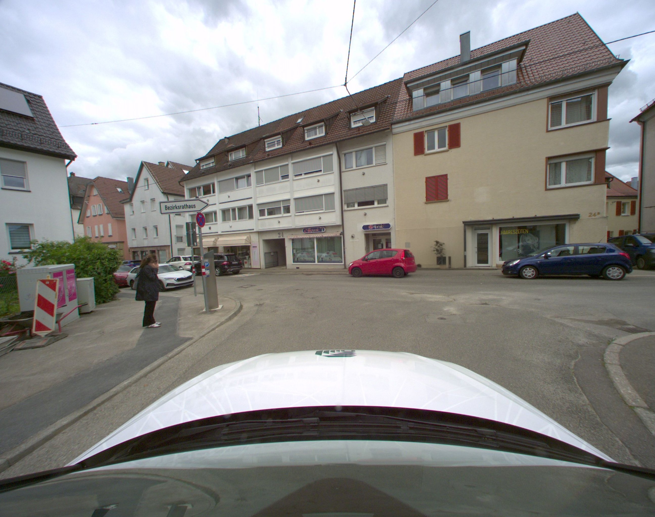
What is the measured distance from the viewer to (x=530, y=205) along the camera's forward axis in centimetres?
1305

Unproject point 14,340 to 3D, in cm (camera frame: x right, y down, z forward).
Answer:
(-582, 152, 449)

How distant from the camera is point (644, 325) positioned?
494 cm

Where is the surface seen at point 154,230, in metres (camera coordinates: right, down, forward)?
(-21.84, -3.24, 30.11)

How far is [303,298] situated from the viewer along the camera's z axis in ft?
29.5

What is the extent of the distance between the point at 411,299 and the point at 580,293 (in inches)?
197

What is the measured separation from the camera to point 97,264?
33.5ft

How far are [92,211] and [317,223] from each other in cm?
4014

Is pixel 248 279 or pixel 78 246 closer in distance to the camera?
pixel 78 246

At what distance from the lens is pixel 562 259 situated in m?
9.89

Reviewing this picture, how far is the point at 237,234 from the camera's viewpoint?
23.2 metres

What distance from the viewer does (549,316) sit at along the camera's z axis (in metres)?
5.73

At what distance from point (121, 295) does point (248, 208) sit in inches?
481

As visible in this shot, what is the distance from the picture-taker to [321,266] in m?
19.3

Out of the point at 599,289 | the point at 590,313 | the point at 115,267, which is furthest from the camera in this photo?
the point at 115,267

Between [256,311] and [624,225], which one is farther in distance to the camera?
[624,225]

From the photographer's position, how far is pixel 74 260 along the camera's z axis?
31.9ft

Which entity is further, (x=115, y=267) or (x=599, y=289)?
(x=115, y=267)

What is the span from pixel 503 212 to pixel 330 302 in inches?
464

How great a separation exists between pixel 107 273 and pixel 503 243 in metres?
19.9

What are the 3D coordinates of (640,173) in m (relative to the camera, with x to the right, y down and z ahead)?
(21.84, -5.84, 17.33)

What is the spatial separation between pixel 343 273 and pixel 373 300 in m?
8.42

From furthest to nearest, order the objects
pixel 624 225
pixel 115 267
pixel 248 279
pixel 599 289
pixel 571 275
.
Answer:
pixel 624 225, pixel 248 279, pixel 115 267, pixel 571 275, pixel 599 289
